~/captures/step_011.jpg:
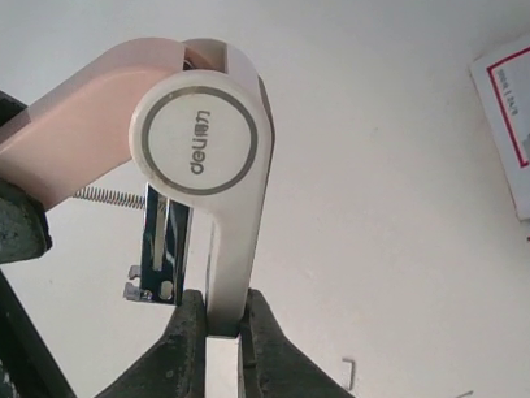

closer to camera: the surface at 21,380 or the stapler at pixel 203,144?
the stapler at pixel 203,144
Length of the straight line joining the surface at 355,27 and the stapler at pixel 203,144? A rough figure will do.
198 millimetres
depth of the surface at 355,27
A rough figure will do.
276 millimetres
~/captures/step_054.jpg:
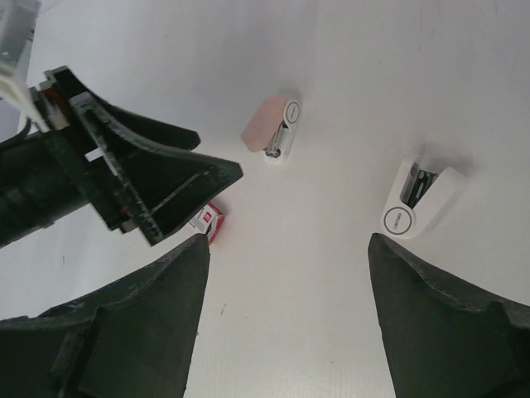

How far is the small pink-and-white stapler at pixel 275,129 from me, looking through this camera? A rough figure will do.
335 millimetres
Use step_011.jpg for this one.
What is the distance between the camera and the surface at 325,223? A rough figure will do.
265 millimetres
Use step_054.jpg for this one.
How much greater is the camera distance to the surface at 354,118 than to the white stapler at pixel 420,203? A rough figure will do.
69 millimetres
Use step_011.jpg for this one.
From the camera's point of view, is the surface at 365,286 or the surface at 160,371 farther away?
the surface at 365,286
